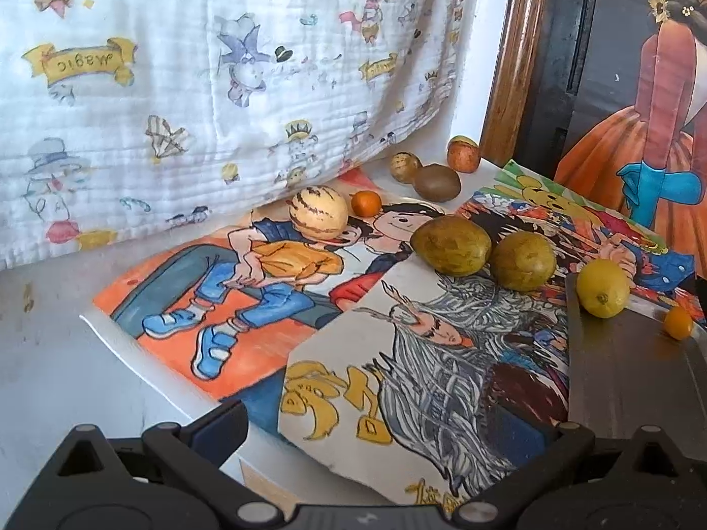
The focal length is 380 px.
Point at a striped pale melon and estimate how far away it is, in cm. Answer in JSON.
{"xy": [317, 212], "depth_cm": 31.6}
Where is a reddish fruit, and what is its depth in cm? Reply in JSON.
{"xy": [463, 155], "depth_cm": 62.2}
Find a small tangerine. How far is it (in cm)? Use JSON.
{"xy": [366, 203], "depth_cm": 39.2}
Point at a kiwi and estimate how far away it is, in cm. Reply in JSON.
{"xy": [436, 181], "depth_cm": 46.4}
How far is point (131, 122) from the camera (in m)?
0.17
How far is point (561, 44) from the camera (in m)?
0.66
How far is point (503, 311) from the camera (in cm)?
29.2
